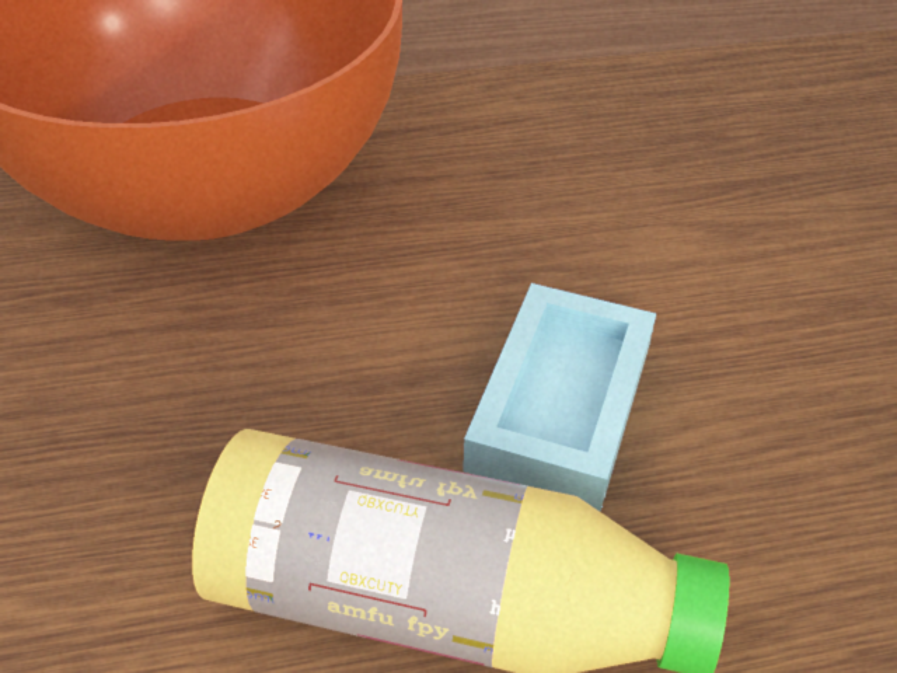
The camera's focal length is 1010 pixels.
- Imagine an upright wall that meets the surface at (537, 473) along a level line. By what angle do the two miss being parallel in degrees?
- Approximately 0°.
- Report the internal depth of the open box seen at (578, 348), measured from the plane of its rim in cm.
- Approximately 0.9 cm.
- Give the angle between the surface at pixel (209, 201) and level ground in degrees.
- Approximately 71°.
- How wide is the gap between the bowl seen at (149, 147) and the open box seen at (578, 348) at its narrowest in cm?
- Approximately 8.5 cm.
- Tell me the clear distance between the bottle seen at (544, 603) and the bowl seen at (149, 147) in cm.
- Approximately 9.6 cm.
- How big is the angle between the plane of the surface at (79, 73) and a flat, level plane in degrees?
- Approximately 52°.
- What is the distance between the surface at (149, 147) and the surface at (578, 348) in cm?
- Approximately 16.0 cm.
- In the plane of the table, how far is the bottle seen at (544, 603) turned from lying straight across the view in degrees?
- Approximately 14°.
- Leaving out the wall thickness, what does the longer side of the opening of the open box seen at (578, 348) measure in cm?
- Approximately 6.0 cm.
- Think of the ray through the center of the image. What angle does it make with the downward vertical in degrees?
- Approximately 44°.
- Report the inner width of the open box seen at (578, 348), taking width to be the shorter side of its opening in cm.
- Approximately 3.0 cm.
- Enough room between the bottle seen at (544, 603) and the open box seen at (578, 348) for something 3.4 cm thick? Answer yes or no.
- No.
